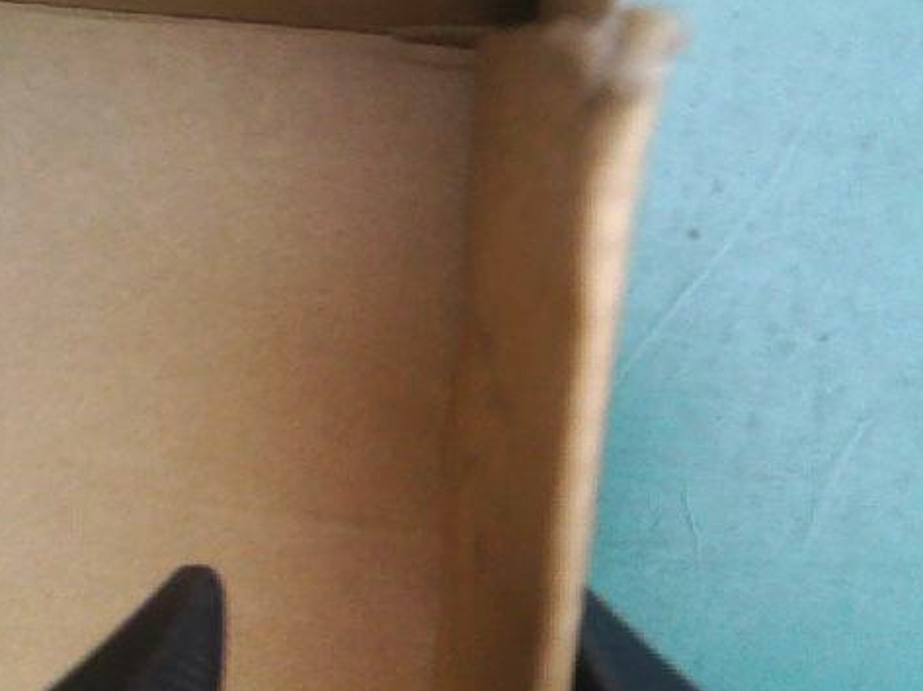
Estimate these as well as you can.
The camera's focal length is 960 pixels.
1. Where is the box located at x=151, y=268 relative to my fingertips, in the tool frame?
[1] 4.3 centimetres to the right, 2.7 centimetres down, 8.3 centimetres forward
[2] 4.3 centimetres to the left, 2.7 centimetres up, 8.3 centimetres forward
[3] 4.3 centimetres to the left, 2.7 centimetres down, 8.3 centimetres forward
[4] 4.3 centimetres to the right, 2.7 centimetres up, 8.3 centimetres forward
2
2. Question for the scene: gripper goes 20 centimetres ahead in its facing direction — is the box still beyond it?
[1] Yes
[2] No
2
